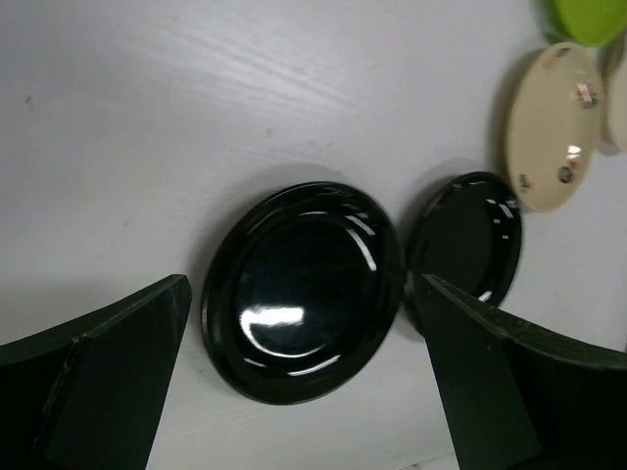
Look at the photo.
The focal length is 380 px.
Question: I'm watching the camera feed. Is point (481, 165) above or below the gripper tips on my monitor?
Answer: Above

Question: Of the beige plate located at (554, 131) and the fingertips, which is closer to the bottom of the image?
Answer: The fingertips

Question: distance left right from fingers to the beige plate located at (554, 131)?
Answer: Right by 242 mm

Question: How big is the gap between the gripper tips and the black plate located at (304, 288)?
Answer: 108 mm

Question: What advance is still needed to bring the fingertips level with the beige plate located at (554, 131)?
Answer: 237 mm

